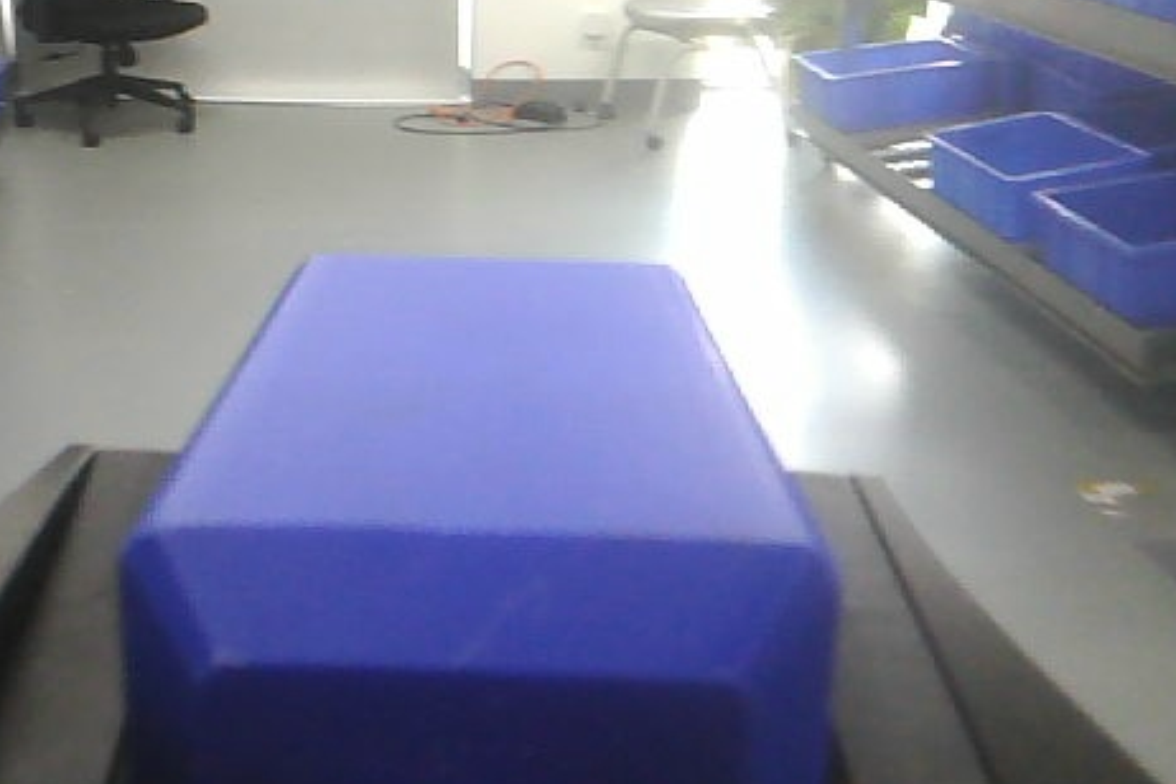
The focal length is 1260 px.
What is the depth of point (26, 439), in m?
2.139
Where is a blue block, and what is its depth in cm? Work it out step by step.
Position in the image: (479, 566)
Edges: (126, 599), (836, 599)
Apparent size = 836 − 126 = 710 px
Actual size ≈ 4.1 cm
Depth = focal length × actual size / apparent size = 1260 × 4.1 / 710 = 7.3 cm
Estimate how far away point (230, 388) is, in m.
0.098
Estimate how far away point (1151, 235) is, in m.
2.400
